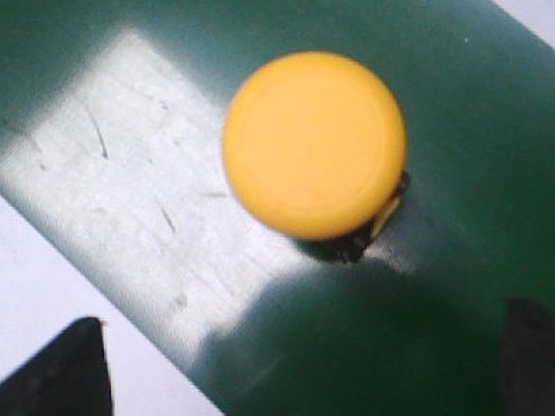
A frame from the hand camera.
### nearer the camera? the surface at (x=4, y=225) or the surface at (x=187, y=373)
the surface at (x=187, y=373)

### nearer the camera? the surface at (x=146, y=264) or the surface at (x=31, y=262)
the surface at (x=146, y=264)

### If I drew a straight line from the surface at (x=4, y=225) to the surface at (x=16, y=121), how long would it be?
8.3 centimetres

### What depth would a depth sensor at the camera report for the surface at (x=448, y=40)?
21.0 centimetres

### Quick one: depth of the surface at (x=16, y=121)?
22.2 centimetres

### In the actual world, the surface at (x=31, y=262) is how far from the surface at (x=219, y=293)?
11.5 centimetres

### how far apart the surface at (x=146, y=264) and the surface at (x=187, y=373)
3.4 centimetres

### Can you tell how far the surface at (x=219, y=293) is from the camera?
21.0 centimetres

